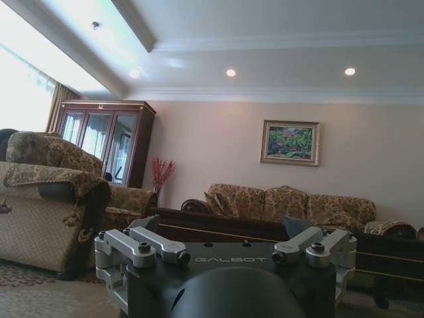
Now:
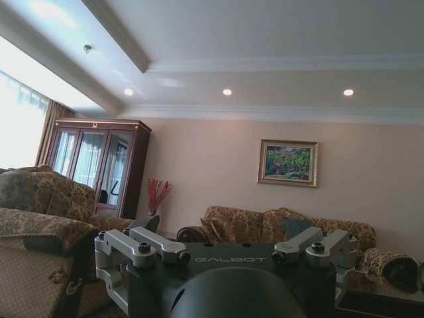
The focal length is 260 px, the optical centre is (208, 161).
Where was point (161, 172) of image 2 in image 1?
[165, 152]
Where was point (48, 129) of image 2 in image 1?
[54, 111]
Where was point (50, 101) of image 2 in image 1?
[57, 84]
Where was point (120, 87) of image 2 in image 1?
[126, 68]
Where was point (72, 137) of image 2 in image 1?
[78, 118]
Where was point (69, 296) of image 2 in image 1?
[81, 243]
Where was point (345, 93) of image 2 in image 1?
[346, 72]
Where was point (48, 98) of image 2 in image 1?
[54, 80]
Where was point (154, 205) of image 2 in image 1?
[158, 183]
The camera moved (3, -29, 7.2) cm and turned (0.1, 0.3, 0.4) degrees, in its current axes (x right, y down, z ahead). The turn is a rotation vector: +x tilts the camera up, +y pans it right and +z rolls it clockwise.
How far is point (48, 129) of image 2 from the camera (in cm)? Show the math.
Match in image 1: (54, 111)
Lens distortion: small
Without the rotation = (54, 111) rotated by (-0.1, -0.3, -0.4) degrees = (52, 112)
Parallax in y = 112 - 129 = -17 px
Pixels from centre = 112 - 161 = -49 px
Depth = (focal length · move down - pixels from centre · move ahead) / parallax = (260 · (-29) - (-49) · 7.2) / (-17) = (-7540 - (-352.8)) / (-17) = -7187.2 / (-17) = 422.8 cm
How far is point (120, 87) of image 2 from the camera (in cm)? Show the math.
Match in image 1: (126, 68)
Lens distortion: small
Without the rotation = (126, 68) rotated by (-0.1, -0.3, -0.4) degrees = (124, 69)
Parallax in y = 69 - 87 = -18 px
Pixels from centre = 69 - 161 = -92 px
Depth = (focal length · move down - pixels from centre · move ahead) / parallax = (260 · (-29) - (-92) · 7.2) / (-18) = (-7540 - (-662.4)) / (-18) = -6877.6 / (-18) = 382.1 cm
